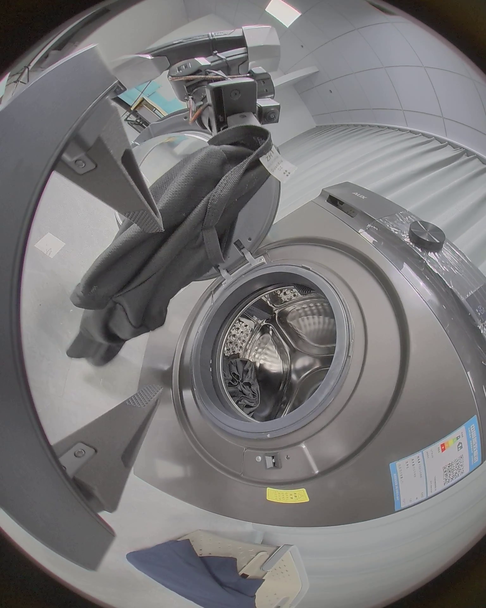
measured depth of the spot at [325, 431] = 15 centimetres
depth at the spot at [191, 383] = 31 centimetres
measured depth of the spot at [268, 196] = 31 centimetres
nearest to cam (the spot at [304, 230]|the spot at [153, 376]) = the spot at [304, 230]
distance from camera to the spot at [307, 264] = 29 centimetres
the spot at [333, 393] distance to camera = 17 centimetres
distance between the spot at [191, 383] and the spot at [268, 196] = 42 centimetres
